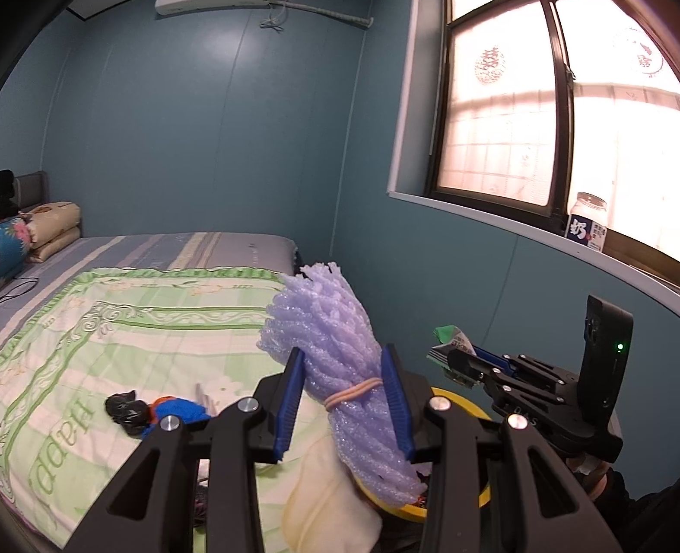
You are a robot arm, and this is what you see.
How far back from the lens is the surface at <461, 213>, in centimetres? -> 62.2 centimetres
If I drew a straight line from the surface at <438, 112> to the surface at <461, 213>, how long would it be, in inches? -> 25.3 inches
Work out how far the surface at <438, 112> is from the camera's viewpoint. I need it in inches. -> 36.8 inches
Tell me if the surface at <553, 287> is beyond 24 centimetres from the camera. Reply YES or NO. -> YES
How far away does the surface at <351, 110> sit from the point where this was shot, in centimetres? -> 159.6 centimetres
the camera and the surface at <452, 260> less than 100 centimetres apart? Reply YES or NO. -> YES
